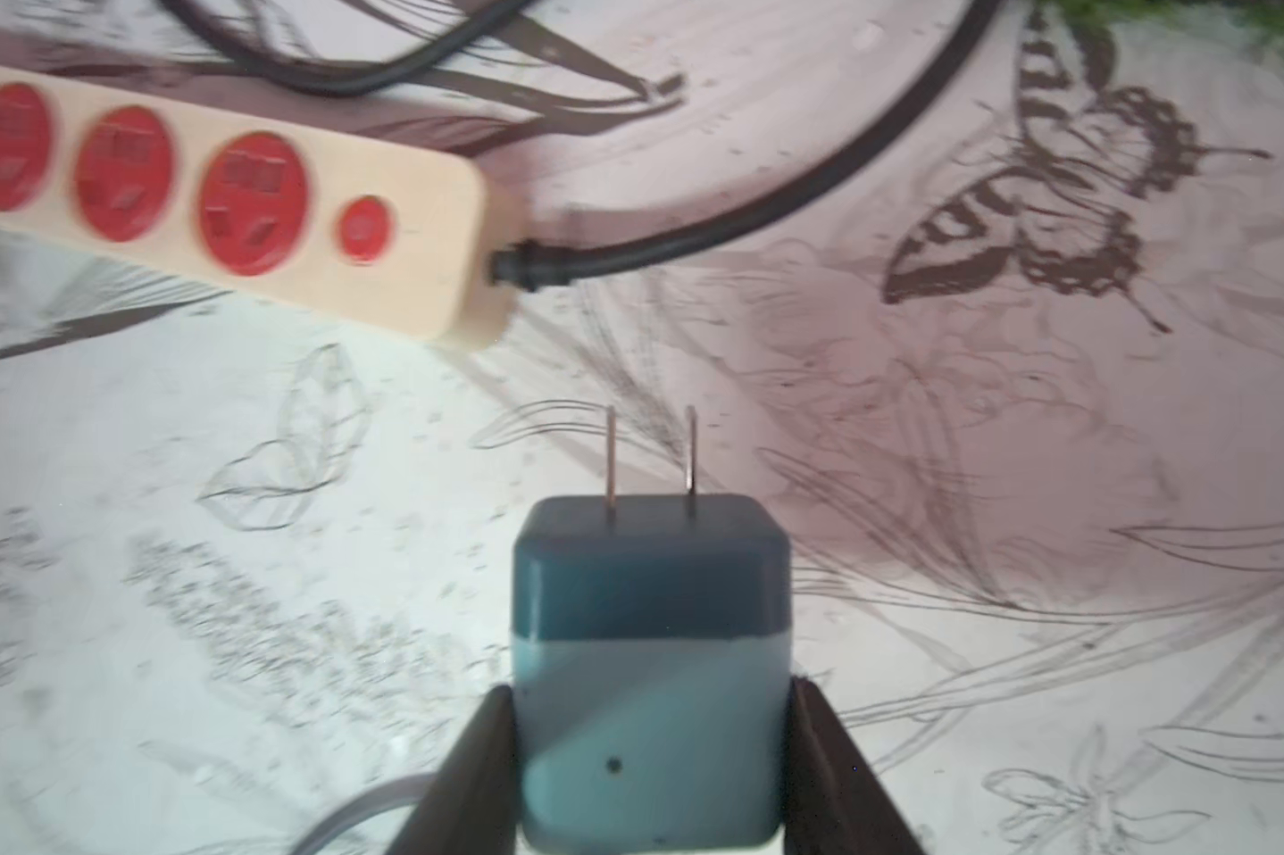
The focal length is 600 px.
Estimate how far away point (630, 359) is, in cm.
17.2
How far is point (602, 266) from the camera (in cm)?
15.1
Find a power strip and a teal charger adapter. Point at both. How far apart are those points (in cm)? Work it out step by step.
Power strip: at (354, 226), depth ~ 15.7 cm
Teal charger adapter: at (651, 583), depth ~ 8.2 cm
Difference in the image plane ~ 10.0 cm
Depth difference = 15.7 - 8.2 = 7.5 cm
Distance = sqrt(difference in the image plane**2 + depth difference**2) = sqrt(10.0**2 + 7.5**2) = 12.5 cm
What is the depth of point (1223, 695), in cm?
14.2
